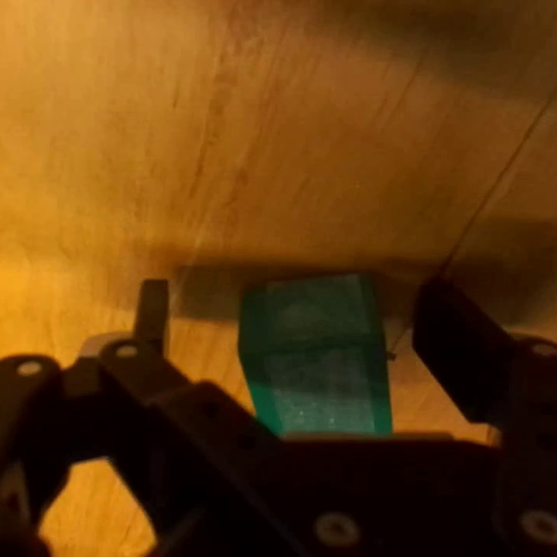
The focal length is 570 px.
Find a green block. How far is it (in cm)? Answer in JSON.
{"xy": [321, 357], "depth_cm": 14.4}
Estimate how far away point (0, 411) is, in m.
0.10
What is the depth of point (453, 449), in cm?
9.3
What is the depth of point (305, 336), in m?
0.15
